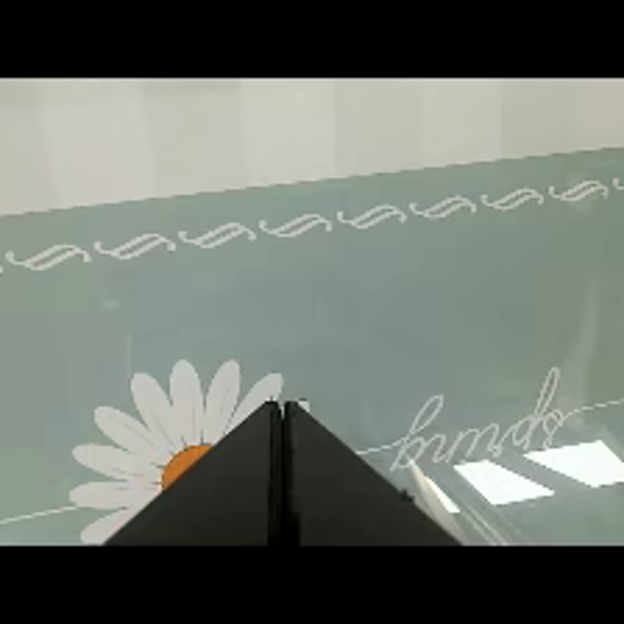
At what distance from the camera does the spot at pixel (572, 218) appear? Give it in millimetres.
321

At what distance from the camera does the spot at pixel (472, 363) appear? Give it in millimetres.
329

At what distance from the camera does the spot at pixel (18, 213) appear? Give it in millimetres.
262

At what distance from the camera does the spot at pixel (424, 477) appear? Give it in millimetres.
340

